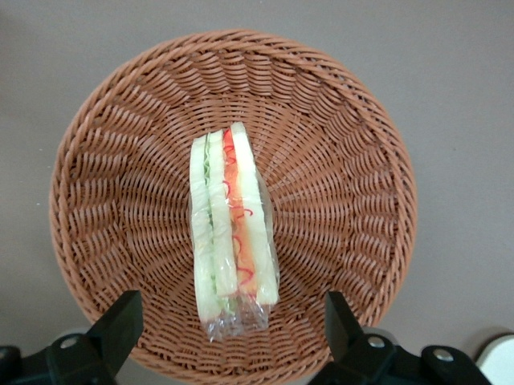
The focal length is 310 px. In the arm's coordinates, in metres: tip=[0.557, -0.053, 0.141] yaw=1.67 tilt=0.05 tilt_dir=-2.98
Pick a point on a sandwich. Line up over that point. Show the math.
Sandwich: pixel (230, 241)
Going straight down, the gripper lands at: (238, 282)
Error right in the picture: about -0.005 m
Error up in the picture: about 0.021 m
Picture right, in the arm's axes = (cos(yaw), sin(yaw)) = (cos(1.67), sin(1.67)) = (-0.099, 0.995)
Picture up, in the arm's axes = (-sin(yaw), cos(yaw)) = (-0.995, -0.099)
Move = error right * picture right + error up * picture up = -0.005 * (-0.099, 0.995) + 0.021 * (-0.995, -0.099) = (-0.020, -0.007) m
Goal = tip + move = (0.557, -0.053) + (-0.020, -0.007) = (0.537, -0.060) m
Length of the move = sqrt((-0.020)^2 + (-0.007)^2) = 0.021 m
Lined up to begin with (within 0.02 m)? 0.021 >= 0.02, so no
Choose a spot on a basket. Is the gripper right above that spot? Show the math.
Basket: pixel (337, 136)
Going straight down, the gripper lands at: (238, 282)
Error right in the picture: about 0.082 m
Error up in the picture: about 0.091 m
Picture right, in the arm's axes = (cos(yaw), sin(yaw)) = (cos(1.67), sin(1.67)) = (-0.099, 0.995)
Picture up, in the arm's axes = (-sin(yaw), cos(yaw)) = (-0.995, -0.099)
Move = error right * picture right + error up * picture up = 0.082 * (-0.099, 0.995) + 0.091 * (-0.995, -0.099) = (-0.099, 0.073) m
Goal = tip + move = (0.557, -0.053) + (-0.099, 0.073) = (0.458, 0.020) m
Length of the move = sqrt((-0.099)^2 + 0.073^2) = 0.123 m
Lined up (within 0.02 m)? 0.123 >= 0.02, so no
